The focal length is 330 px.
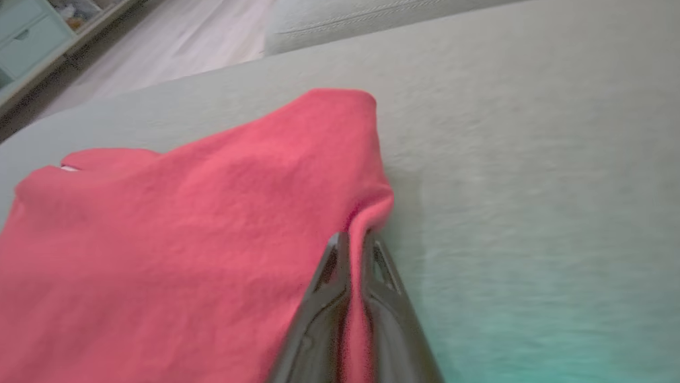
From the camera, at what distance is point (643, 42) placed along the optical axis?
0.151m

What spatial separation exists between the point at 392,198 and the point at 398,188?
0.079ft

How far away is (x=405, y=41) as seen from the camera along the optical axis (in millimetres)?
232

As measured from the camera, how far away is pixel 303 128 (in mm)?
128

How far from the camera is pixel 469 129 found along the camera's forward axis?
0.474 feet

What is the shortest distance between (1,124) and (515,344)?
268.2 centimetres

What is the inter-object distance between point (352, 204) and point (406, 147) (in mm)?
54

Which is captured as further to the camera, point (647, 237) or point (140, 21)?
point (140, 21)

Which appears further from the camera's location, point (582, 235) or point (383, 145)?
point (383, 145)

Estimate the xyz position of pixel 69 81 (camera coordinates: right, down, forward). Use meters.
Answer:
(-1.582, -0.645, 1.994)

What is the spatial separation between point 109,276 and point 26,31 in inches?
91.71

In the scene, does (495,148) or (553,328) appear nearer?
(553,328)

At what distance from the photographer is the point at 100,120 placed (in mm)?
325

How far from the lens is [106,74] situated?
5.999ft

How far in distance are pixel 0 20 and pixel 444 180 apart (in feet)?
7.707

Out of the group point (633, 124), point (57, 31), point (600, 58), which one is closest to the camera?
point (633, 124)

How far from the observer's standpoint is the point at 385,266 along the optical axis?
8.6 cm

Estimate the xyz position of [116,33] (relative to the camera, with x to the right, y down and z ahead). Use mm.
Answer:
(-1561, -1101, 2399)

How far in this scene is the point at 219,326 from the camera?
3.84 inches

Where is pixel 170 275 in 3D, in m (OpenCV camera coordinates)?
(-0.057, 0.028, 0.112)

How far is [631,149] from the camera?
0.113m

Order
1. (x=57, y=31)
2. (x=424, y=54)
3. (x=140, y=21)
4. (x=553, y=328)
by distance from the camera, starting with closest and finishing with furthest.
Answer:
1. (x=553, y=328)
2. (x=424, y=54)
3. (x=57, y=31)
4. (x=140, y=21)

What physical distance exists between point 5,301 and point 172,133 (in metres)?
0.141
